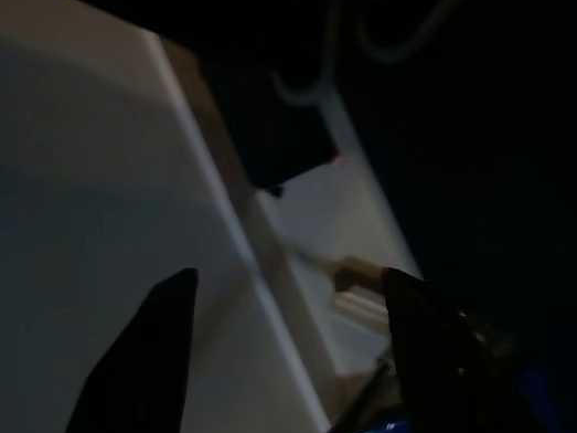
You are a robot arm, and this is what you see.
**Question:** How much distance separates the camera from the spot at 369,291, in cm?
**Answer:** About 75.2 centimeters.

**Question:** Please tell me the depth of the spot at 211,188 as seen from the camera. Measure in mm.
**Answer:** About 840 millimeters.

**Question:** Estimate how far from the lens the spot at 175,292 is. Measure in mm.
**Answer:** About 96 millimeters.

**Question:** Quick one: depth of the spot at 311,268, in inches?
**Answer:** About 30.8 inches.

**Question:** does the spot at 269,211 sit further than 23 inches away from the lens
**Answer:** Yes.

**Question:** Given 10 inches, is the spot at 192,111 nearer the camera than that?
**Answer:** No.

